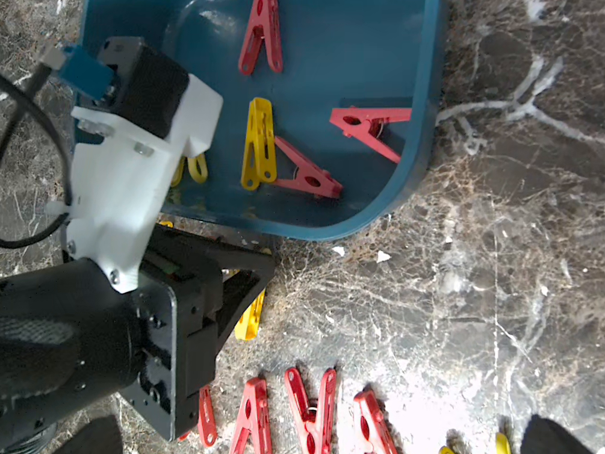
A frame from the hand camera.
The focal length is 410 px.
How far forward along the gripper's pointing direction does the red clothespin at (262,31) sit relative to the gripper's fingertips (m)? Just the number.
0.232
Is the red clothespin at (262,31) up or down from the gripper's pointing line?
up
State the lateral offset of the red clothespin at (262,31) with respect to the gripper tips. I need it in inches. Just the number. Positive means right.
-1.6
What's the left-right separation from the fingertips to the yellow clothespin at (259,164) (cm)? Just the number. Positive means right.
-4.0
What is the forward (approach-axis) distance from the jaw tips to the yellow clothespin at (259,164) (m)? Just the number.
0.182
